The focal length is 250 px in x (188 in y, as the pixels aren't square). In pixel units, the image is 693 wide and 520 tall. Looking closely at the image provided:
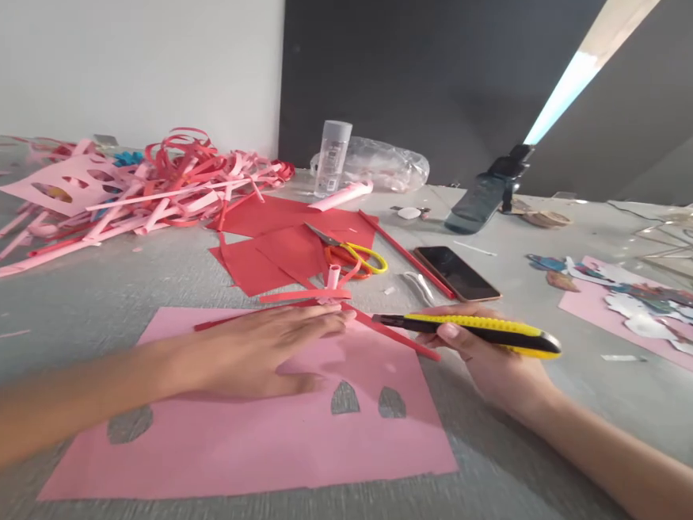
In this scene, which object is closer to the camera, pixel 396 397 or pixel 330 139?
pixel 396 397

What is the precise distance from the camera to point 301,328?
0.251 m

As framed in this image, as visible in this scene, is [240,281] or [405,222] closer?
[240,281]

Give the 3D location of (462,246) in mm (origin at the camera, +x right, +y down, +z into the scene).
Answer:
(238, -35, 536)

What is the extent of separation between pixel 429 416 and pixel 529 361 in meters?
0.115

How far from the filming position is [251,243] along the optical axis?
0.416 m

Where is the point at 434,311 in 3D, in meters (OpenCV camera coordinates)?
(0.088, 0.069, 0.256)

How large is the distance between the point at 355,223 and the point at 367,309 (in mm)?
282

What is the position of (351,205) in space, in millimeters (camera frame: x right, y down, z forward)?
(9, -172, 614)

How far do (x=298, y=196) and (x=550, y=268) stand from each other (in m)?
0.592

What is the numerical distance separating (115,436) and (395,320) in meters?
0.274

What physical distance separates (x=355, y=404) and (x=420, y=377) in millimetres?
82

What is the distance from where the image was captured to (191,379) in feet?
0.597

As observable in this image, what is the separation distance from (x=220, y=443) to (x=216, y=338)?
105 millimetres

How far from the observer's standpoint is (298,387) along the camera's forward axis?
0.718 ft

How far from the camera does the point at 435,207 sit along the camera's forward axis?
71.0cm

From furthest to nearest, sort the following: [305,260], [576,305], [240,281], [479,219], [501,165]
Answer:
[479,219] → [501,165] → [576,305] → [305,260] → [240,281]

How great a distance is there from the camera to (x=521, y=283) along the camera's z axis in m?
0.460

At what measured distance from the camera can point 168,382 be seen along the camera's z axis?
175 millimetres

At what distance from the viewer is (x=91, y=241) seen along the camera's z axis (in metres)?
0.336

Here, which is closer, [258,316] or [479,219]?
[258,316]

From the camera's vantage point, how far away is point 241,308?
0.991ft

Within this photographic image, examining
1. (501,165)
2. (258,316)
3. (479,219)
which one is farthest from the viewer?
(479,219)
